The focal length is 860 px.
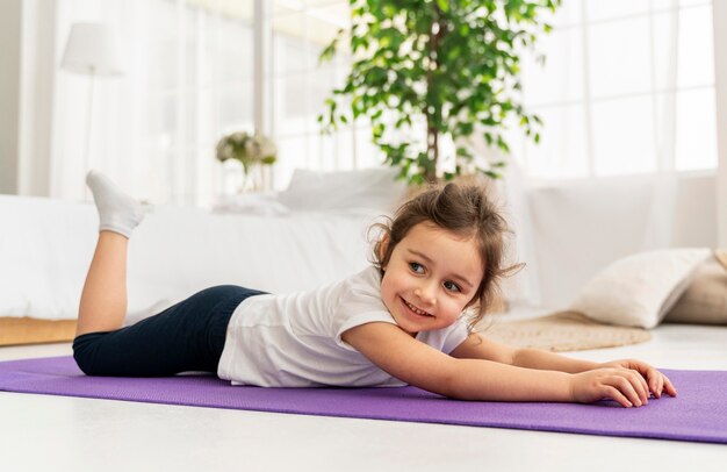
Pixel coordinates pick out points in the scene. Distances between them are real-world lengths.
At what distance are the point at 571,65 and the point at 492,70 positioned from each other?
70cm

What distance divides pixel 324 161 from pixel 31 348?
109 inches

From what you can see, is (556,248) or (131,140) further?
(131,140)

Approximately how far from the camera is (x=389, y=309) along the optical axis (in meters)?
1.41

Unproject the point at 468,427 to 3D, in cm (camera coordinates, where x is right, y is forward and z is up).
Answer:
(14, 117, -26)

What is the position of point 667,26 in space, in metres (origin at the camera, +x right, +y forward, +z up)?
(1.42, 4.03, 0.98)

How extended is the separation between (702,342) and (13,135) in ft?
14.8

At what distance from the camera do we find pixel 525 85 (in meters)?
4.45

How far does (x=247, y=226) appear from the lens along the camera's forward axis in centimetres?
315

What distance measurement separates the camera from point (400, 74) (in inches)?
151

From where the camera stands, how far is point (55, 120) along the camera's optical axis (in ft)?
17.9

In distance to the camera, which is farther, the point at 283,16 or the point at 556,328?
the point at 283,16

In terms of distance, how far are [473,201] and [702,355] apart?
3.62ft

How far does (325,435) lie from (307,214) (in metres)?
2.60

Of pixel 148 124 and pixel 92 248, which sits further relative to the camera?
pixel 148 124

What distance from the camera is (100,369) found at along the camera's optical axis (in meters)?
1.77

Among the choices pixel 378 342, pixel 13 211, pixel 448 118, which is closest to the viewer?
pixel 378 342

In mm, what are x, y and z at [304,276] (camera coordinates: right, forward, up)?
(-224, 3289, -153)

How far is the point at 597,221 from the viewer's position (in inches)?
168

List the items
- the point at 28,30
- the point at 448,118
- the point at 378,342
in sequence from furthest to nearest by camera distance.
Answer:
the point at 28,30
the point at 448,118
the point at 378,342

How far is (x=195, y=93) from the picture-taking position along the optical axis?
18.5ft

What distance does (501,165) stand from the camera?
3.96 m

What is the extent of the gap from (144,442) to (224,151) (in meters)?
3.40
